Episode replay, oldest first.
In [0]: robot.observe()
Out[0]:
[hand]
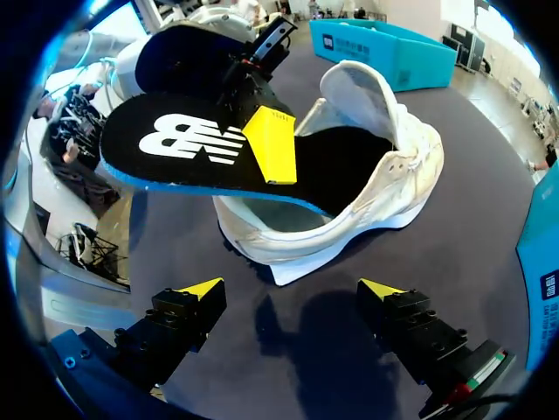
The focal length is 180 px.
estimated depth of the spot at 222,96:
0.112 metres
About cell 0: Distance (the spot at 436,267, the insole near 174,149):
0.254 metres
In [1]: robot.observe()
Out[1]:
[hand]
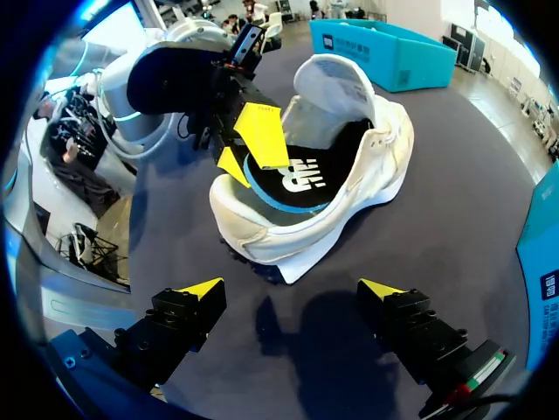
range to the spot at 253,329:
0.173 metres
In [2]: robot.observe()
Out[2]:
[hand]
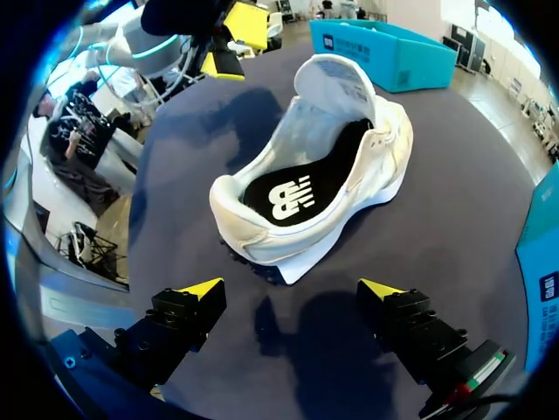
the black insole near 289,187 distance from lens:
0.163 metres
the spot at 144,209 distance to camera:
0.286 metres
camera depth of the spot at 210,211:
0.248 metres
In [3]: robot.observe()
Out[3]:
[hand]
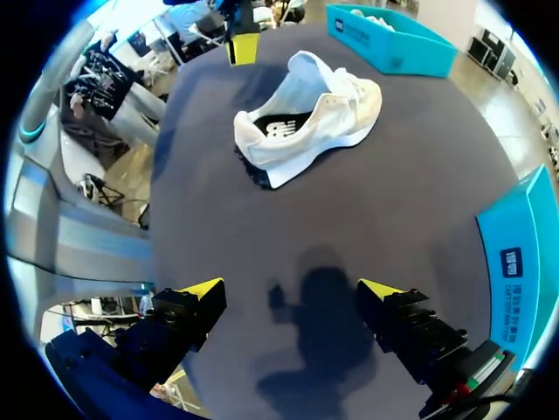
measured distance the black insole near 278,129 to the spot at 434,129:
0.334 metres
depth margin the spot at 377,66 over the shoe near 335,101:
0.134 metres
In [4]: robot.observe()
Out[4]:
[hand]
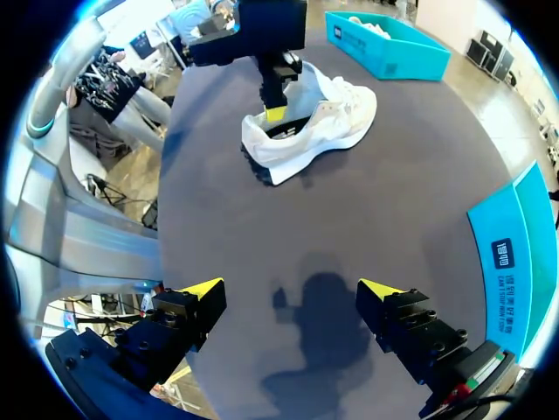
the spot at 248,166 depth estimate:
0.342 metres
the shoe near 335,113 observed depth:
0.247 metres
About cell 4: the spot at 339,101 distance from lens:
0.234 metres
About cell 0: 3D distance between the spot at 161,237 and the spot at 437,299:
0.404 metres
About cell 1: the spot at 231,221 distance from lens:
0.109 metres
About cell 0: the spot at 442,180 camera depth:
0.201 metres
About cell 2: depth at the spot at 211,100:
0.414 metres
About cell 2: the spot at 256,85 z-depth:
0.399 metres
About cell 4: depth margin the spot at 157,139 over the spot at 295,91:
1.005 metres
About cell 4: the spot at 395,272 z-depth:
0.250 metres
